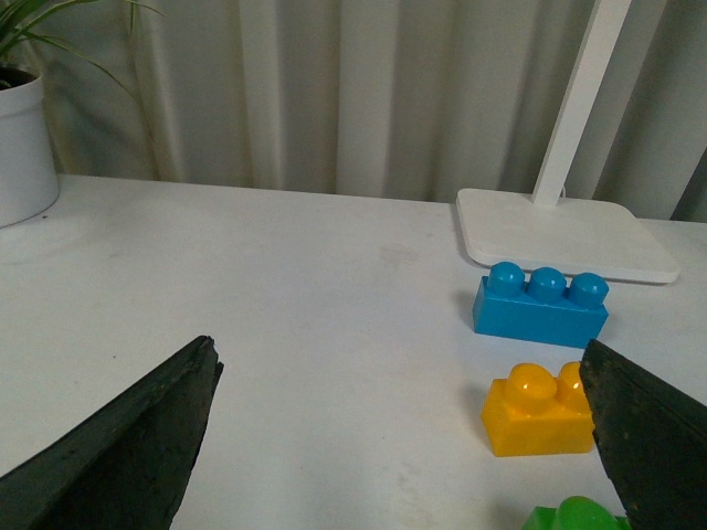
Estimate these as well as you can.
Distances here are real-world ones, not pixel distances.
Q: How far would I have to move to get from the spot at (160, 193) to the spot at (389, 77) in a straight line? Round it. Say it as you would aloud.
A: Thirty-three centimetres.
Q: How much distance separates the camera from the spot at (389, 77)? Round it. Say it as you would aloud.
A: Fifty-four centimetres.
Q: what depth is the spot at (299, 149) at
Round it. Say it as you would aloud.
A: Sixty-three centimetres.
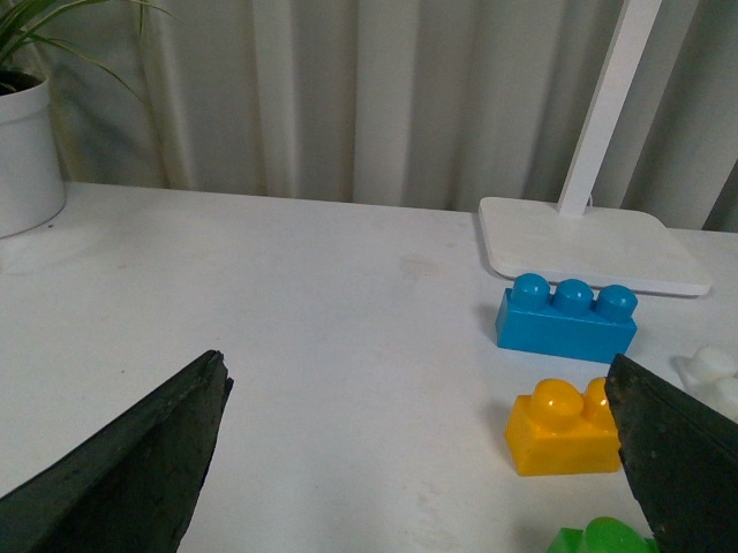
Q: How far would I have to move to get from the spot at (311, 535) to the spot at (217, 50) in a straight line? Round it. Say it as you would aloud.
A: Fifty-five centimetres.
Q: How much distance separates the camera from the spot at (217, 50)? Round it. Say it as you would aloud.
A: Fifty-six centimetres.
Q: what depth is the spot at (197, 120) at
Round it. Say it as you would aloud.
A: Sixty centimetres.
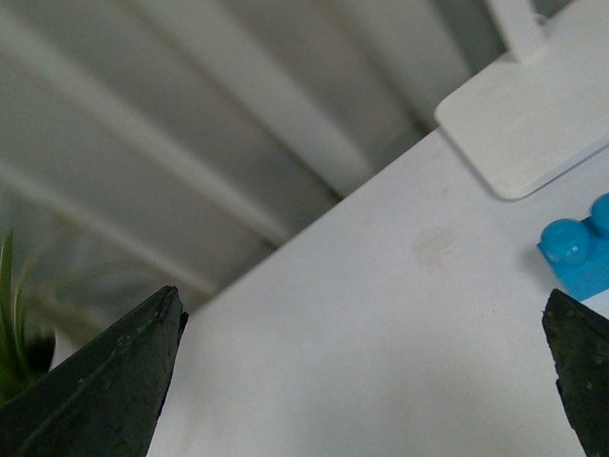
Q: How far would I have to move to get from the spot at (32, 345) to the spot at (311, 149) in a straight line? Round it. Say it as you would aloud.
A: Forty-two centimetres.
Q: How much distance separates the camera from the spot at (85, 367)? Round it. Say it as you would aloud.
A: Seven centimetres.
Q: what depth is the spot at (170, 53) at
Round it. Say it as you would aloud.
A: Forty-six centimetres.
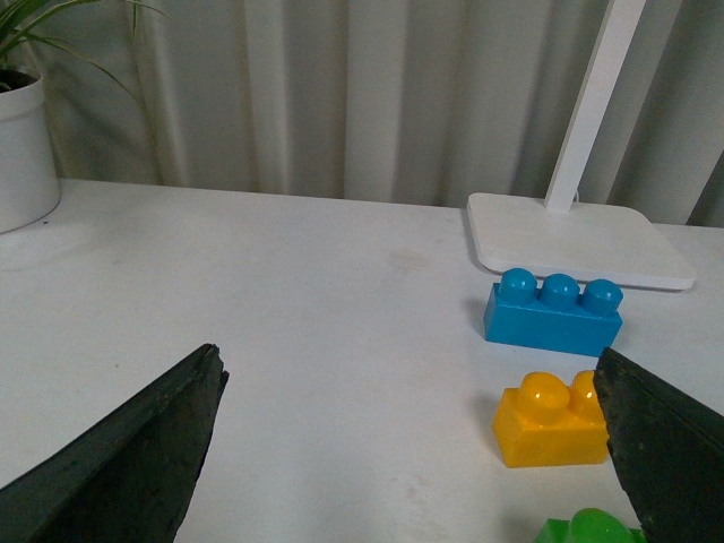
Q: How far would I have to move to get from the spot at (51, 179) to the spot at (266, 408) in a straight line? Round it. Say it as you would aloud.
A: Forty-two centimetres.
Q: How much distance separates the camera from the spot at (592, 82)? Round it. Say it as you would aloud.
A: Forty-six centimetres.
Q: what depth is the spot at (266, 408) at
Round it. Say it as you would aloud.
A: Thirty-one centimetres.
